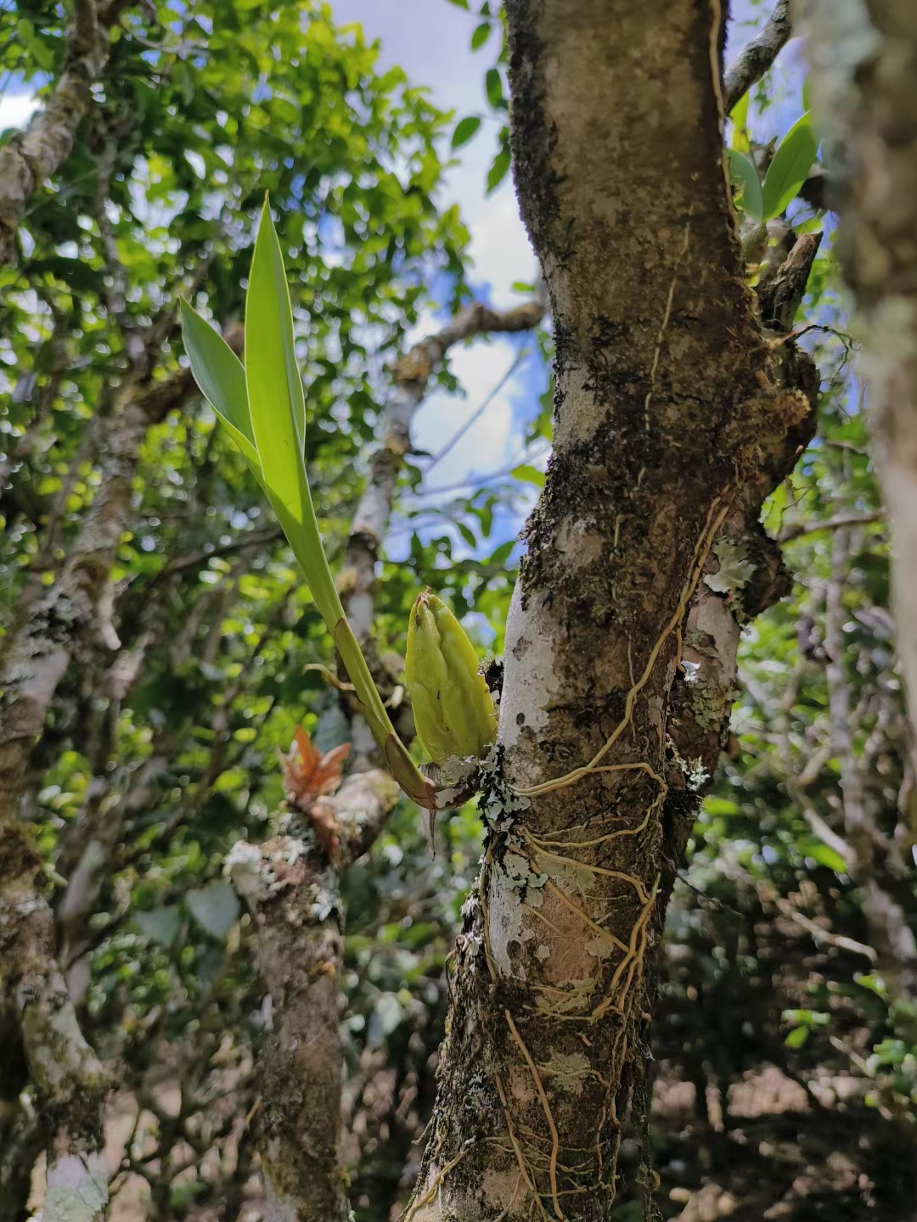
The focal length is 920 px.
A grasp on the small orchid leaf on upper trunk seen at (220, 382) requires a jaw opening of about two centimetres.
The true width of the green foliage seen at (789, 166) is two centimetres.
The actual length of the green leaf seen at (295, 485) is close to twenty-four centimetres.
